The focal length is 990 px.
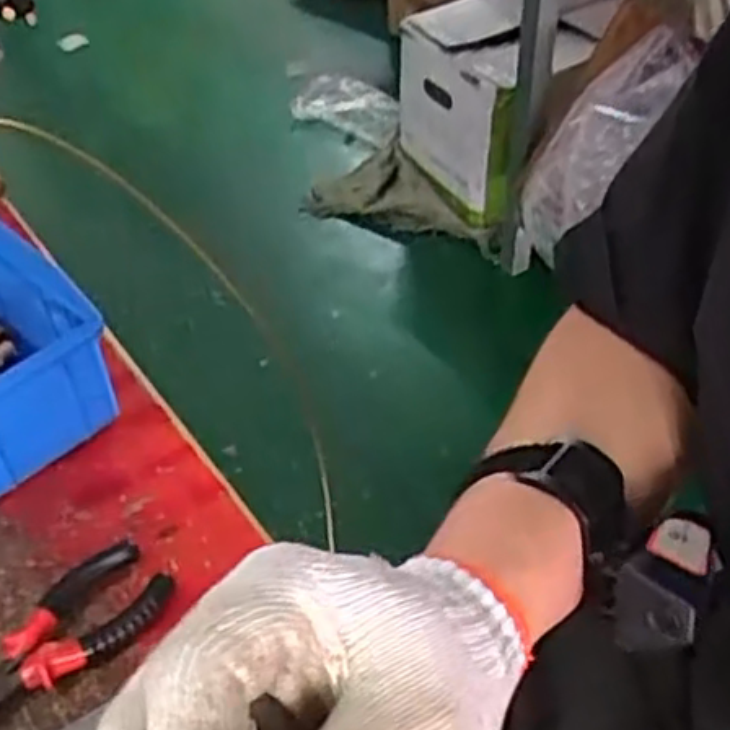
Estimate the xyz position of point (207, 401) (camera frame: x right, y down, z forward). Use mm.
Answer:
(-262, 64, 1661)

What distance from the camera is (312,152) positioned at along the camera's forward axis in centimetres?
214.6

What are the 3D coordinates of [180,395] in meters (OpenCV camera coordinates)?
(-0.312, 0.054, 1.683)

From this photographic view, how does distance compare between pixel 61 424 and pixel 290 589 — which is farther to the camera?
pixel 61 424

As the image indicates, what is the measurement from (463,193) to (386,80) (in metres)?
0.579

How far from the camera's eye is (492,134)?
1798 millimetres

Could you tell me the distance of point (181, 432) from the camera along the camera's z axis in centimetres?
63.8

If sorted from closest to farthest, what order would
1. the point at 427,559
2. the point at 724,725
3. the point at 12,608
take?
1. the point at 427,559
2. the point at 724,725
3. the point at 12,608

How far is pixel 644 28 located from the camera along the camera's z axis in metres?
1.565

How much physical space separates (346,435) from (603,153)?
577 millimetres

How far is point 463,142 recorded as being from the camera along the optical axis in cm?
187.8

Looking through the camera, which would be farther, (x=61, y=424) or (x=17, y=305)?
(x=17, y=305)

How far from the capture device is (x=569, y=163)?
1542 millimetres

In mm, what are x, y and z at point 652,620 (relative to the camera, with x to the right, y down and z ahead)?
(104, 92, 348)

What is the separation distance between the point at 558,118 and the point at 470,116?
218 millimetres

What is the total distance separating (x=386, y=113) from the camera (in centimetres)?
216.1

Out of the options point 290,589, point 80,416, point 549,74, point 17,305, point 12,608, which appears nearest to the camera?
point 290,589

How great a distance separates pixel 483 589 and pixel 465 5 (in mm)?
1691

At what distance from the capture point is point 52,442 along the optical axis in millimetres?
599

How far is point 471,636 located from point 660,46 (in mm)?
1424

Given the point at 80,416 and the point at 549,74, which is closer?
the point at 80,416

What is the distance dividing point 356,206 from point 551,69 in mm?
493

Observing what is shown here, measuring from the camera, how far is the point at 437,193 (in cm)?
198.9
